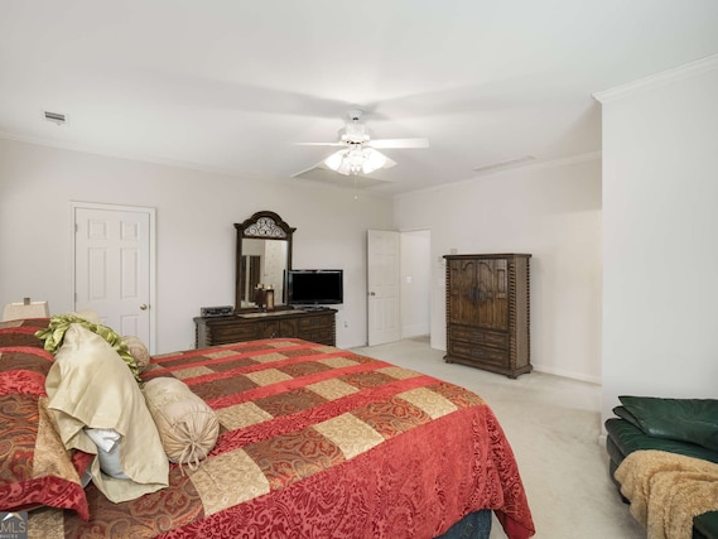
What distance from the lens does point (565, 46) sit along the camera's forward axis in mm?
2173

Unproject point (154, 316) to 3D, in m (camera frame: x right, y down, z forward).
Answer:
(-2.38, 0.54, 4.27)

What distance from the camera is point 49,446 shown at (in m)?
0.92

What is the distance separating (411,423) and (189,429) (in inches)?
33.5

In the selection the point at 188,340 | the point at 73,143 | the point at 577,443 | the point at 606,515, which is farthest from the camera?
the point at 188,340

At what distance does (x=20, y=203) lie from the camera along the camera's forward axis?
3543mm

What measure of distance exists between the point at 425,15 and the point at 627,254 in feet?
6.92

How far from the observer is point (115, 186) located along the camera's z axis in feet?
13.2

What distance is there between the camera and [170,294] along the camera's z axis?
4.41 metres

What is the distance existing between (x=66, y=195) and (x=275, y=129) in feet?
7.70

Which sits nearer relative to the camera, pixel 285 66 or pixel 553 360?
pixel 285 66

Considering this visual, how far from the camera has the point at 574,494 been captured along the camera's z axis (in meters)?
2.26

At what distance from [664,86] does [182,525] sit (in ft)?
11.5

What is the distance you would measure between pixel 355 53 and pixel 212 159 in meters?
2.71

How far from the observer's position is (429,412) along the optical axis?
1.65 m

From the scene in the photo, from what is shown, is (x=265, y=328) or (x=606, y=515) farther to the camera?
(x=265, y=328)

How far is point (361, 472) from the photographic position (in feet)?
4.26

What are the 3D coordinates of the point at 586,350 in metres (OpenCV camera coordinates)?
(2.65, 0.94, 4.40)

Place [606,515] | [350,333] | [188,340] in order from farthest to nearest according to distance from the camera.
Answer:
1. [350,333]
2. [188,340]
3. [606,515]

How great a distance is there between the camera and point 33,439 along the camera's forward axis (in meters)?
0.91

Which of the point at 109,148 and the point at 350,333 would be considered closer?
the point at 109,148

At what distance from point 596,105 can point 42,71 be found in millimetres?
3958

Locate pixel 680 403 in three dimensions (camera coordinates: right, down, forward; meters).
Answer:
(1.93, 0.80, 2.27)
